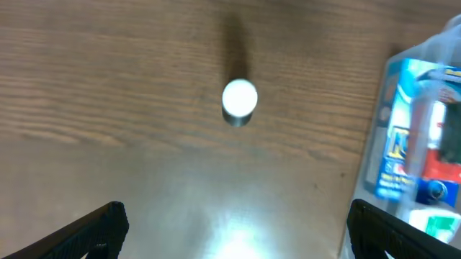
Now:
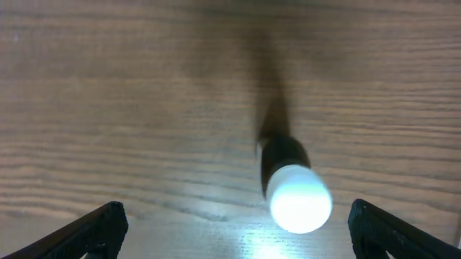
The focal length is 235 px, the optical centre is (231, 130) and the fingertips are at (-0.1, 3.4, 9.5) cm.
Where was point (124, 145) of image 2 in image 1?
[124, 87]
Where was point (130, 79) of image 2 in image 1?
[133, 38]
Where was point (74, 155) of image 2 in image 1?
[83, 92]
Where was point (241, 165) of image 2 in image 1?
[211, 109]
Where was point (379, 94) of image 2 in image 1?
[311, 66]
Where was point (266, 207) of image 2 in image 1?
[228, 142]
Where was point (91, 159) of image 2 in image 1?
[96, 96]
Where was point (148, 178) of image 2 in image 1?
[140, 114]
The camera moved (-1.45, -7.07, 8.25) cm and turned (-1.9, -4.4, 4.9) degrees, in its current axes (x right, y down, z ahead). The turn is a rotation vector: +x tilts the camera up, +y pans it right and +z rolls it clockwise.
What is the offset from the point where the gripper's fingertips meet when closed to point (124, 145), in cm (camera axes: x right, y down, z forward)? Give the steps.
Match in image 1: (124, 87)
Lens distortion: small
Without the rotation = (124, 87) rotated by (1.9, 4.4, -4.9) degrees = (141, 89)
Shift in y = 89 - 145 = -56 px
Pixels from centre = 89 - 130 = -41 px
Depth = (focal length · move down - pixels from centre · move ahead) / shift = (235 · (-7.07) - (-41) · 8.25) / (-56) = (-1661.45 - (-338.25)) / (-56) = -1323.2 / (-56) = 23.6 cm
Right of the camera = (x - centre x) · depth / focal length = (124 - 231) · 23.6 / 235 = -10.7 cm
Down from the camera = (y - centre y) · depth / focal length = (145 - 130) · 23.6 / 235 = 1.5 cm
From the fingertips = (right, down, depth) - fingertips = (-10.7, 1.5, 23.6) - (-0.1, 3.4, 9.5) = (-10.6, -1.9, 14.1) cm
Is that point where the fingertips would close? no
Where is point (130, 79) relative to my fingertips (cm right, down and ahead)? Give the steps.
Match in image 1: (133, 38)
Lens distortion: small
Without the rotation = (133, 38) rotated by (1.9, 4.4, -4.9) degrees = (145, 40)
Shift in y = 40 - 79 = -39 px
Pixels from centre = 40 - 130 = -90 px
Depth = (focal length · move down - pixels from centre · move ahead) / shift = (235 · (-7.07) - (-90) · 8.25) / (-39) = (-1661.45 - (-742.5)) / (-39) = -918.95 / (-39) = 23.6 cm
Right of the camera = (x - centre x) · depth / focal length = (130 - 231) · 23.6 / 235 = -10.1 cm
Down from the camera = (y - centre y) · depth / focal length = (79 - 130) · 23.6 / 235 = -5.1 cm
From the fingertips = (right, down, depth) - fingertips = (-10.1, -5.1, 23.6) - (-0.1, 3.4, 9.5) = (-10.0, -8.5, 14.1) cm
Is that point where the fingertips would close? no
